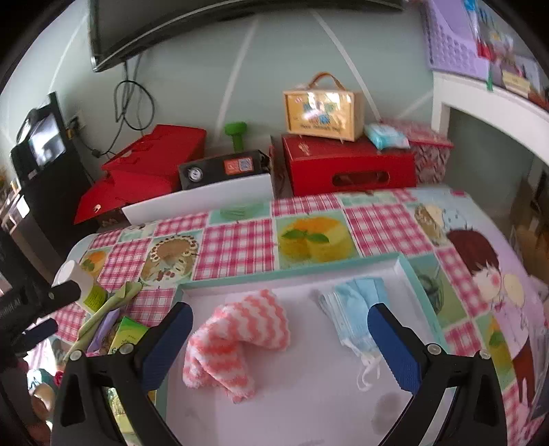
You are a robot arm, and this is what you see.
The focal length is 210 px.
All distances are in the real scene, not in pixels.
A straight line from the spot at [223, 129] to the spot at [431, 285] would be 70.2 centimetres long.
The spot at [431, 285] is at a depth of 22.5 centimetres.
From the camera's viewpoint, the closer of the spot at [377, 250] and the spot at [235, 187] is the spot at [377, 250].
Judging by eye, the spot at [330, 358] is 18.7 centimetres from the camera.
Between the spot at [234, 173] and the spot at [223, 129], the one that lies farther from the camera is the spot at [223, 129].
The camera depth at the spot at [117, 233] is 40.9 centimetres.
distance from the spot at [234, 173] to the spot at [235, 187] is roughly 3.1 centimetres
